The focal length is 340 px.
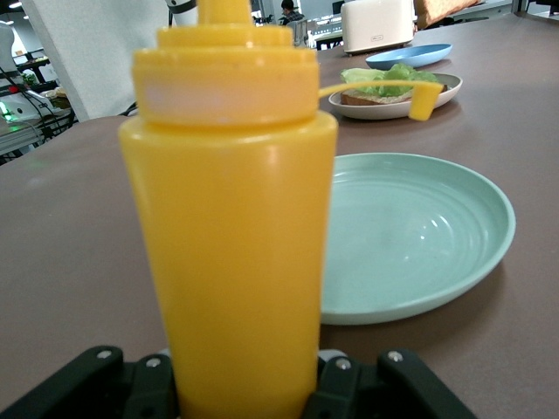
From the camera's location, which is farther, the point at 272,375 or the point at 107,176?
the point at 107,176

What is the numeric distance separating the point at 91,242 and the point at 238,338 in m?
0.309

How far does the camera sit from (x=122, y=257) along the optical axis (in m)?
0.294

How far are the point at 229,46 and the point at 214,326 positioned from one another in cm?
5.7

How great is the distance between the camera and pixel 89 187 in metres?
0.477

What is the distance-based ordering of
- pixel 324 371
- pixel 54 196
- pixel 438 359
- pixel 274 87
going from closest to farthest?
pixel 274 87
pixel 324 371
pixel 438 359
pixel 54 196

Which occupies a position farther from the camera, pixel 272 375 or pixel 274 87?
pixel 272 375

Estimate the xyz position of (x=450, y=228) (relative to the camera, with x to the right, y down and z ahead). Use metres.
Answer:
(0.113, 0.012, 0.226)

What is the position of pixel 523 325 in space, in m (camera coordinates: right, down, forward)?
(0.118, 0.056, 0.163)

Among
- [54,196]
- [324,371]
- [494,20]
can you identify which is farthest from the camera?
[494,20]

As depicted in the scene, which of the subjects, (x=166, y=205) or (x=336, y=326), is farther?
(x=336, y=326)

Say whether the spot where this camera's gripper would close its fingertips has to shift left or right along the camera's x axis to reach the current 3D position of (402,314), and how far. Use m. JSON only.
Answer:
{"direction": "right", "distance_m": 0.066}

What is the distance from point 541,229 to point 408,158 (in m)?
0.111

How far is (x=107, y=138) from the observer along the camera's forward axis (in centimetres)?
73.3

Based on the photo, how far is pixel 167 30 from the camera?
0.208ft

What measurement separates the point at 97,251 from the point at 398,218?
266mm

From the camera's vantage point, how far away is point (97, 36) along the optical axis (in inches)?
42.42

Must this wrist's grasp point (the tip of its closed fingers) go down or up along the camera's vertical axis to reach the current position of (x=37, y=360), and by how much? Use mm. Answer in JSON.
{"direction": "down", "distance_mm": 32}

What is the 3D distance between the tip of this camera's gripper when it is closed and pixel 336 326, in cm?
4.6

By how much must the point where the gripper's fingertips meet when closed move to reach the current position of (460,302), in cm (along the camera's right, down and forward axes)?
(10.8, -1.0, 1.8)

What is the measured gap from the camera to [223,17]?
0.064m

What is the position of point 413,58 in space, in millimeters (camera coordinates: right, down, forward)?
(299, -345, 761)

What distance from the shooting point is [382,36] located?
3.705 ft

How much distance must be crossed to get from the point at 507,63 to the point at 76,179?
793 millimetres

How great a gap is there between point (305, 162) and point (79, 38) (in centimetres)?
125.3

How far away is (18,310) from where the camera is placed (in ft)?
0.838

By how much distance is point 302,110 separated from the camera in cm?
6.6
